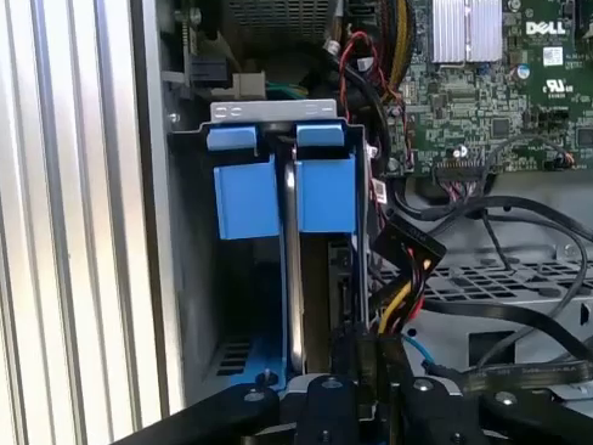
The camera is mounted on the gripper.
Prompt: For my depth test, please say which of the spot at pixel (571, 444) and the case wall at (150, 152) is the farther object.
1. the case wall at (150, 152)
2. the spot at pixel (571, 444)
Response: 1

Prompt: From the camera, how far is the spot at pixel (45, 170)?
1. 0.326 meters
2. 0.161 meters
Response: 1

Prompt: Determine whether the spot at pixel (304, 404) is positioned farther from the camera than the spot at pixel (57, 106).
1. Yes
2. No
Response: 2

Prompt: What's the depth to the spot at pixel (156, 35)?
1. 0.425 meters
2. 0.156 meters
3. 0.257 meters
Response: 2

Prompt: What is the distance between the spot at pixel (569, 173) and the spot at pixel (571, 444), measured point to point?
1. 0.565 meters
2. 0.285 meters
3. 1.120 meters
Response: 2

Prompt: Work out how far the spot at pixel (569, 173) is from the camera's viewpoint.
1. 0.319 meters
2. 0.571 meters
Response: 1

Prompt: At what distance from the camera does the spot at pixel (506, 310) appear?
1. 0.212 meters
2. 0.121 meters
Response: 1

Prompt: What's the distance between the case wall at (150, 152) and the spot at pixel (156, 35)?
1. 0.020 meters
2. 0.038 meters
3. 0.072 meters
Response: 2

